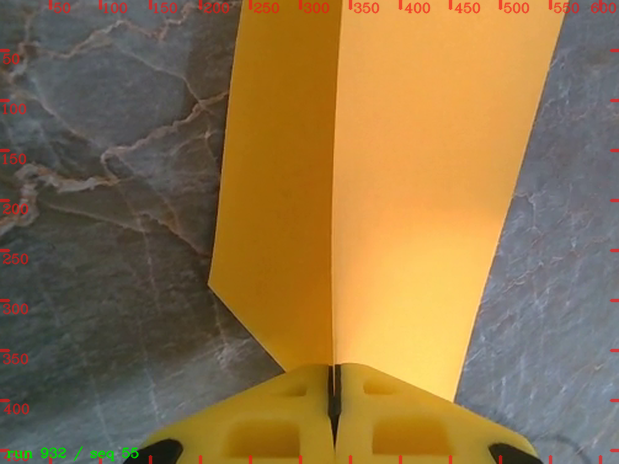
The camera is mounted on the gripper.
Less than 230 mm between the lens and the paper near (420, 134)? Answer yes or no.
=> Yes.
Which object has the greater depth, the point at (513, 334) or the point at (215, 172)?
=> The point at (513, 334) is further away.
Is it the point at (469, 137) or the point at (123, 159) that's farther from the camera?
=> I'd go with the point at (469, 137).
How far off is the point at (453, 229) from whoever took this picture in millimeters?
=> 137 mm from the camera.
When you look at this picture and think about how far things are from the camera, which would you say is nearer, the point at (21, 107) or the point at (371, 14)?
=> The point at (21, 107), I think.
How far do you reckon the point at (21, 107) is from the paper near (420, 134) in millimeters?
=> Looks like 82 mm.
